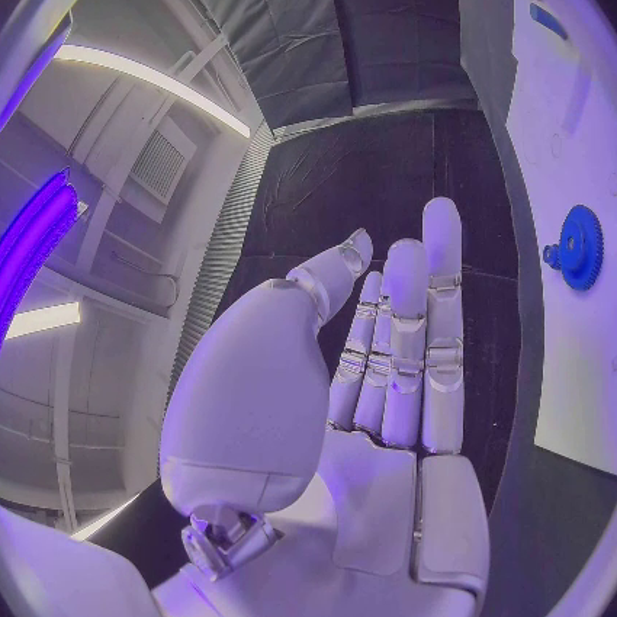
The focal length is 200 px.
Assess if the surface at (140, 312) is at a larger distance from the camera than the surface at (264, 259). Reply YES or NO.
YES.
Compute the depth of the surface at (158, 169) in camera coordinates. No need to be exact.
5 ft.
Along the viewing direction, how far away is the surface at (144, 343)? No need to be exact.
5 ft.
Distance of the surface at (324, 148) from the lens? No need to be exact.
3 ft.
